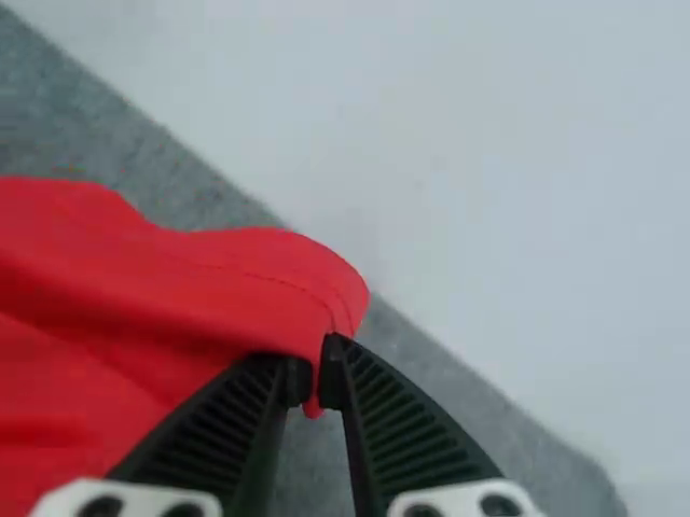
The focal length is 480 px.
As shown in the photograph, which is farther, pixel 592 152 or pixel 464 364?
pixel 464 364

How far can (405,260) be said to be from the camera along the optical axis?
1.309 feet

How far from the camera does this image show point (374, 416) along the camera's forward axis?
0.100 m

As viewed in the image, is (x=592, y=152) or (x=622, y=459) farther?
(x=622, y=459)

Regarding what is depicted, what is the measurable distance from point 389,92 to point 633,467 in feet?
1.571

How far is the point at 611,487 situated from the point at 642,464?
0.044 m

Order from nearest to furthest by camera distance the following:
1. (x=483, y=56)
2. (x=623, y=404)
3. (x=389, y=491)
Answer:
1. (x=389, y=491)
2. (x=483, y=56)
3. (x=623, y=404)

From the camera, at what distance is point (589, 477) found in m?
0.516

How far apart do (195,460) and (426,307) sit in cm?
35.6

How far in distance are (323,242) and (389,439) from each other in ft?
1.032

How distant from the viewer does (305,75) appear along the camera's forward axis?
0.316 metres

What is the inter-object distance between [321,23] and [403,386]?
0.253 meters

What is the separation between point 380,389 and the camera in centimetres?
10.9

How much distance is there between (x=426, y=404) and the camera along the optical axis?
3.99 inches

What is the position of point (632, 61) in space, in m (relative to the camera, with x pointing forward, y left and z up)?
(0.274, -0.155, 0.111)

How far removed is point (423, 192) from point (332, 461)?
196mm

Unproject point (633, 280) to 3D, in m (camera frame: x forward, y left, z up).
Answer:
(0.370, -0.210, -0.016)

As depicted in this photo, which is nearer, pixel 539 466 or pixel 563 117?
pixel 563 117

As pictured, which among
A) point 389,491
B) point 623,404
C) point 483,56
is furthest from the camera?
point 623,404

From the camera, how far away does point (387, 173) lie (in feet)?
1.149

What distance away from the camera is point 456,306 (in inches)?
16.64

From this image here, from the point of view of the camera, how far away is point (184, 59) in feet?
1.066

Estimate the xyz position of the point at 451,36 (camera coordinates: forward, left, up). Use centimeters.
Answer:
(28.4, -5.5, 13.0)
